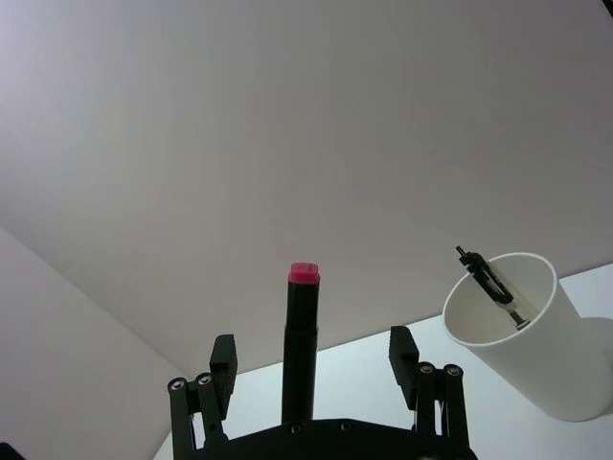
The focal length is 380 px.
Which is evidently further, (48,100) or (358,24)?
(48,100)

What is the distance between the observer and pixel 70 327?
2.561ft

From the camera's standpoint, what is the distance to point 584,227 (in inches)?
13.88

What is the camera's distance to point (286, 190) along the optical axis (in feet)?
1.462

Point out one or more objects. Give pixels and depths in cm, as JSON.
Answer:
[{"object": "cup", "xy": [522, 335], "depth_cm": 23.9}]

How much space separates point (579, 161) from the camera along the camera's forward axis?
1.039 feet

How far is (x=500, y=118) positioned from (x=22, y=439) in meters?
0.888

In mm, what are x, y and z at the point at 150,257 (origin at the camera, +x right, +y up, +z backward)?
(-263, -46, -645)

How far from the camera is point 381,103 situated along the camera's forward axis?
34.2cm

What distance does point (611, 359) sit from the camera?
301 millimetres

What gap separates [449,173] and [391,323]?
254mm

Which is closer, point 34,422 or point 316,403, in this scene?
point 316,403

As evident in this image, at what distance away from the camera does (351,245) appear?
469 millimetres

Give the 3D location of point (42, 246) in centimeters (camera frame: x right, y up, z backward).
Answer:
(-53.4, -3.3, -76.3)

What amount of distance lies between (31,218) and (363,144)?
0.669 meters

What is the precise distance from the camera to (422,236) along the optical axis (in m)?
0.424

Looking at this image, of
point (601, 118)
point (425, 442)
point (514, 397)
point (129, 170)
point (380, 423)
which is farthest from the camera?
point (129, 170)

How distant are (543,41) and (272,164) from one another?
0.269 metres
